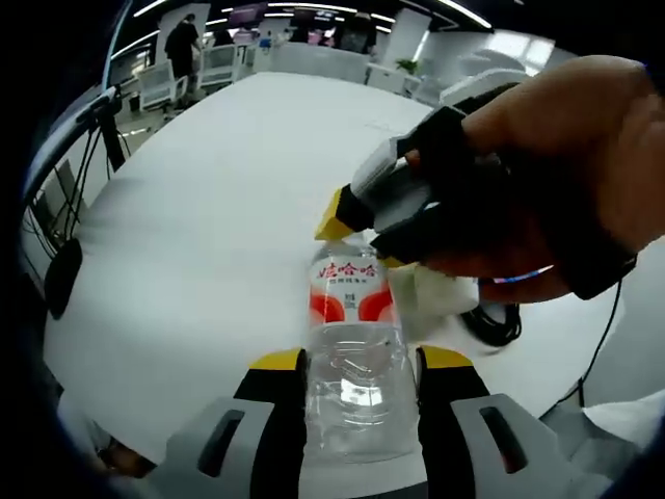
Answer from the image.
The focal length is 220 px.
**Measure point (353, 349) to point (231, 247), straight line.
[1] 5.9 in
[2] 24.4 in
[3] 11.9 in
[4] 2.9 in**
[1]

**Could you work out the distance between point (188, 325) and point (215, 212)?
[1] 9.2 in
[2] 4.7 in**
[2]

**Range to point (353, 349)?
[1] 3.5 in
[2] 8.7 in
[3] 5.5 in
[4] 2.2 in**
[1]

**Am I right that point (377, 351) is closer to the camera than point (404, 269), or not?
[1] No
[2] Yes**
[2]

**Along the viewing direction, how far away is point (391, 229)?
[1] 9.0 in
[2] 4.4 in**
[2]

